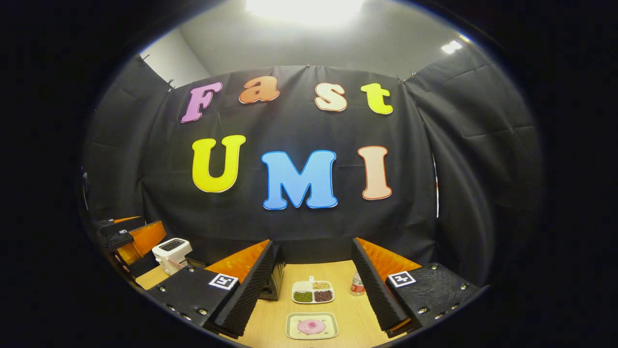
**What distance separates pixel x=376, y=159 from the camera?**
740 mm or so.

**Could you figure out which of pixel x=298, y=275 and pixel x=215, y=92 is farther away?**
The farther one is pixel x=215, y=92.

**What depth does the camera see pixel x=316, y=186 at?**
Roughly 699 mm.

**In this picture, how far from the camera is pixel x=243, y=137?**
The camera is 678 mm from pixel x=243, y=137.

**Pixel x=357, y=140: more than 1000 mm from the lens or not? Write 1 for yes and 0 for no.**
0

**Estimate the distance from the camera to pixel x=270, y=137.**
Around 694 mm.

